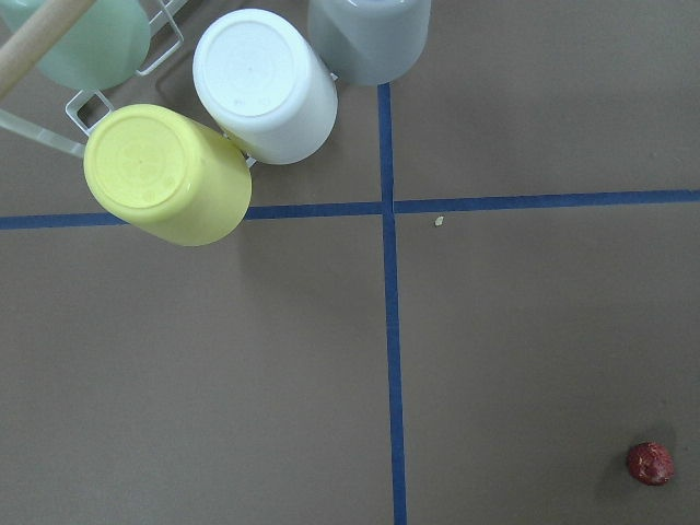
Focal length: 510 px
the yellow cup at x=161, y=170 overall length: 10 cm
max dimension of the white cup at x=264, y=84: 9 cm
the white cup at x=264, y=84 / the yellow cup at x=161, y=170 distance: 6 cm
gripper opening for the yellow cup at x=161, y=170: 6 cm
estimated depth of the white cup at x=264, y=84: 24 cm
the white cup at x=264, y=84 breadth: 6 cm
